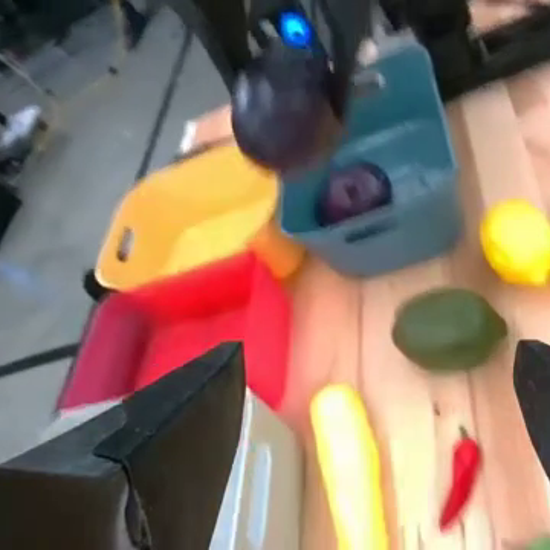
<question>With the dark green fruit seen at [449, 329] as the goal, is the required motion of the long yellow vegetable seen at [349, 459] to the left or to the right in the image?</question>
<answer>right</answer>
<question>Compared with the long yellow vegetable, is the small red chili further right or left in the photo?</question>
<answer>right</answer>
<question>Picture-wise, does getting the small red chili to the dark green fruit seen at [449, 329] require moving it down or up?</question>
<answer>up</answer>
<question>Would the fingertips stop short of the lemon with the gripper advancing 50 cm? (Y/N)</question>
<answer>N.</answer>
